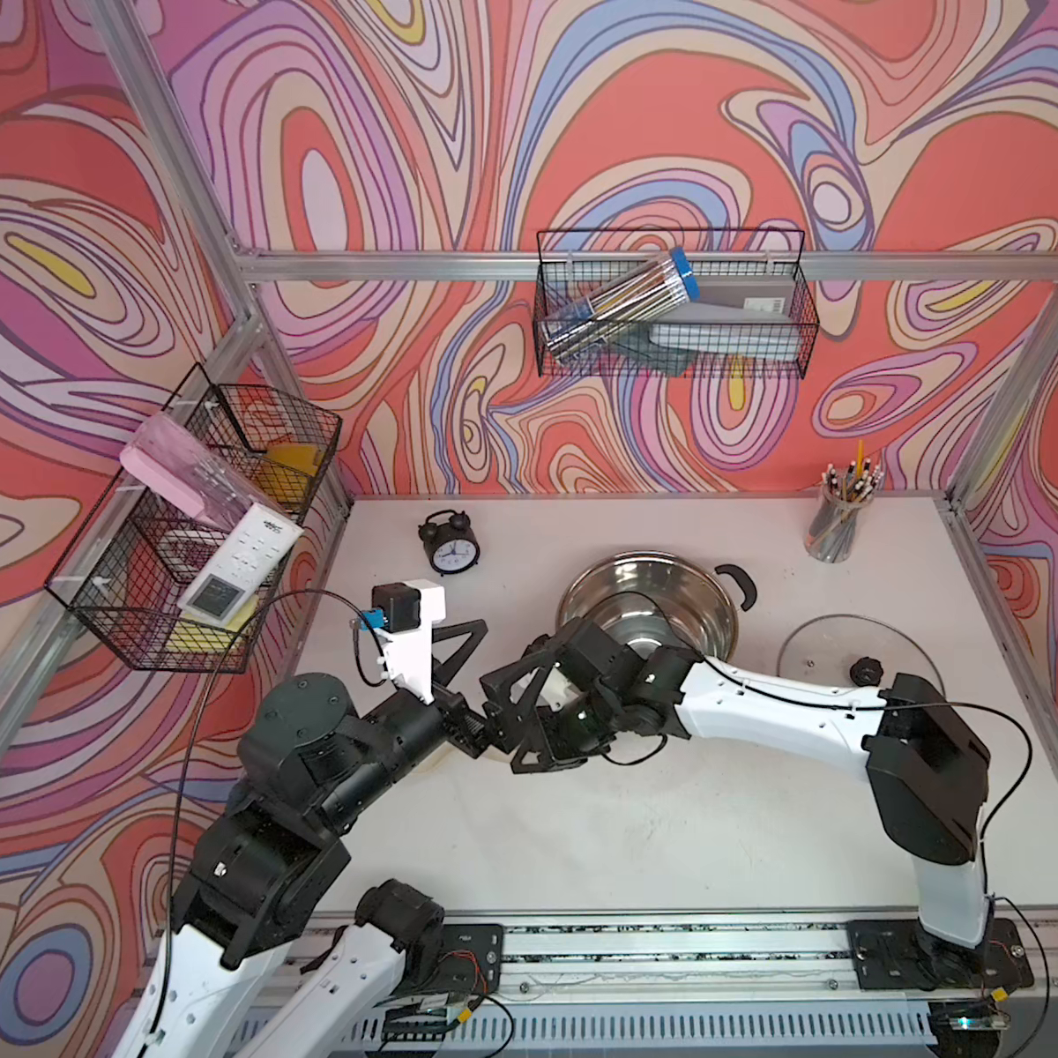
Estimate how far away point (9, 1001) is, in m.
0.583
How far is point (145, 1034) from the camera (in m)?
0.392
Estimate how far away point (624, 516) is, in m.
1.243
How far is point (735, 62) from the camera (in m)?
0.765
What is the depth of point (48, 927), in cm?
62.1
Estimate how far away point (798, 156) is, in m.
0.836
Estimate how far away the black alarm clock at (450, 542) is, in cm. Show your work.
Real size ≈ 12.5 cm
Endpoints: (436, 509), (464, 575)
Size in the image = √((464 - 436)² + (575 - 509)²) = 72 px
Focal length ≈ 650 px
Depth = focal length × real size / size in the image = 650 × 12.5 / 72 = 112.8 cm
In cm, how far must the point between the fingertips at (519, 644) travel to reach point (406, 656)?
12.0
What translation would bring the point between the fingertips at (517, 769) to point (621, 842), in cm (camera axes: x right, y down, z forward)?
12.4, 11.4, 5.8
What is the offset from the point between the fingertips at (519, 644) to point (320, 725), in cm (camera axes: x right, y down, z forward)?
-9.9, 2.7, -17.9
